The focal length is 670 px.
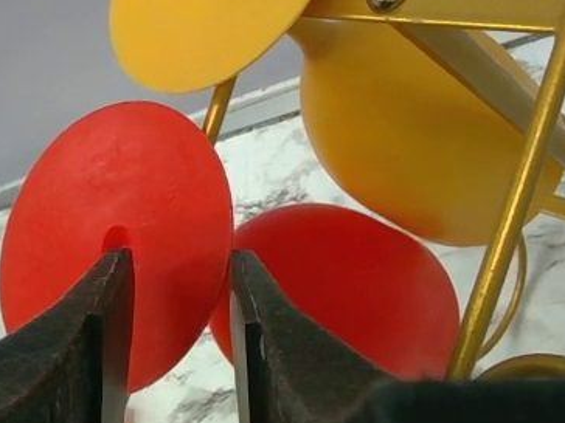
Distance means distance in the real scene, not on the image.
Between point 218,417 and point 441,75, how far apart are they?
43.7 centimetres

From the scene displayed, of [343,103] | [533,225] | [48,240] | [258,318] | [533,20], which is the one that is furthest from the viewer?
[533,225]

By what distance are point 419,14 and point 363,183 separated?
100 mm

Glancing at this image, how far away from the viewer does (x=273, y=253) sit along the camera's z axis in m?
0.220

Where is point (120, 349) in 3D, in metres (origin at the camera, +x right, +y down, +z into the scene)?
(-0.029, 0.025, 0.121)

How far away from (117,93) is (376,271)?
18.26 inches

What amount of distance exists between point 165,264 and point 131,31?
65mm

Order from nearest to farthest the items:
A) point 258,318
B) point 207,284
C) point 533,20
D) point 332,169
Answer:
point 258,318
point 533,20
point 207,284
point 332,169

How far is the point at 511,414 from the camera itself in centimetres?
3.5

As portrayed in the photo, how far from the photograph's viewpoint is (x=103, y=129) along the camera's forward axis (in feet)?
0.539

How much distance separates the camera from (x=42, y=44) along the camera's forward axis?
532 millimetres

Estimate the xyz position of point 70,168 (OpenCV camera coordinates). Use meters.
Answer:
(-0.054, -0.011, 0.167)

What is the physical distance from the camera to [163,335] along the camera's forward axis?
148mm

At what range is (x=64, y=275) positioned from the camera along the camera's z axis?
0.533 feet

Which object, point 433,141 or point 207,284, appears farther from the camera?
point 433,141

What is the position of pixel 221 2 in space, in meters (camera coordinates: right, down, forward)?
(-0.015, -0.051, 0.160)

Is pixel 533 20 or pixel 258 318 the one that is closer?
pixel 258 318

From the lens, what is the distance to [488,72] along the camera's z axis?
0.171 m

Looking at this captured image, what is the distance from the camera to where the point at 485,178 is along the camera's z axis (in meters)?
0.231

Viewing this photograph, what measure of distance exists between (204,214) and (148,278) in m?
0.020

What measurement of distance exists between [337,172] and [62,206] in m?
0.103

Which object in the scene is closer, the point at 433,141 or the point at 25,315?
the point at 25,315

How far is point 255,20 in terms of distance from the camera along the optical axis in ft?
0.499
